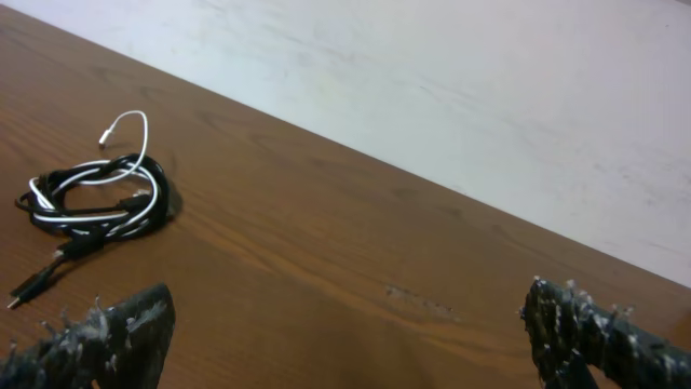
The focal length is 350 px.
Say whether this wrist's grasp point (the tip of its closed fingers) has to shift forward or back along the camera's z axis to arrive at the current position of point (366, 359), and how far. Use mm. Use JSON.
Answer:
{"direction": "forward", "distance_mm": 184}

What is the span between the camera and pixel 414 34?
20.31 inches

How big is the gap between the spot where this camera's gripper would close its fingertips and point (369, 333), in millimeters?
224

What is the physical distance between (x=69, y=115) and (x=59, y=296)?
0.289 metres

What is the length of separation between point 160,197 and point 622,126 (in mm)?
610

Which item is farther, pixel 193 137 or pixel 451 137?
pixel 451 137

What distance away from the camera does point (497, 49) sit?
1.637 ft

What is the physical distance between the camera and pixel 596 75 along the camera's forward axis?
19.07 inches

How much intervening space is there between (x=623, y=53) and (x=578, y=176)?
181 mm

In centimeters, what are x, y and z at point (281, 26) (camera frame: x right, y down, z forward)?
(-9.7, -26.5, 55.6)

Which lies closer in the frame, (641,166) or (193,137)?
(193,137)

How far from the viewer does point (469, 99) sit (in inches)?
21.11

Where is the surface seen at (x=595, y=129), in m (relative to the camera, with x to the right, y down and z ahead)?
(0.374, -0.094, 0.513)

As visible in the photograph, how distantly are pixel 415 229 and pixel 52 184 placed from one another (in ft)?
1.281

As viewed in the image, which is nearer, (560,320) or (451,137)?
(560,320)

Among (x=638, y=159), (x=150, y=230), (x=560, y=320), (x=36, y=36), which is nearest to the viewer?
(x=560, y=320)

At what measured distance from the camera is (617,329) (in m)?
0.066

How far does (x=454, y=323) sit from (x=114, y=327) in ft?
1.073

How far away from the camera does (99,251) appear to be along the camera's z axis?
28.5cm

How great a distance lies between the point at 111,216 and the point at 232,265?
0.358 feet

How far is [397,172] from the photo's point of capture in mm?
596

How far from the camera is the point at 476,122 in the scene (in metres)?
0.547

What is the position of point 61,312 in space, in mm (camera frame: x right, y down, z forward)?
(-191, 81, 236)

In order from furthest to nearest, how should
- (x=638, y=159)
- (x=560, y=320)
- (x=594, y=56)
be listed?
(x=638, y=159)
(x=594, y=56)
(x=560, y=320)

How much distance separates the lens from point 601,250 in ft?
1.941

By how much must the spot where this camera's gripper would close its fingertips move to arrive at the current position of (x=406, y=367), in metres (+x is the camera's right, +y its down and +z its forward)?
(0.052, 0.107, 0.188)

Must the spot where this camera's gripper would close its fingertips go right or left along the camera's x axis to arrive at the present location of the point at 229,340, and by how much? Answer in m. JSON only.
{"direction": "left", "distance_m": 0.083}
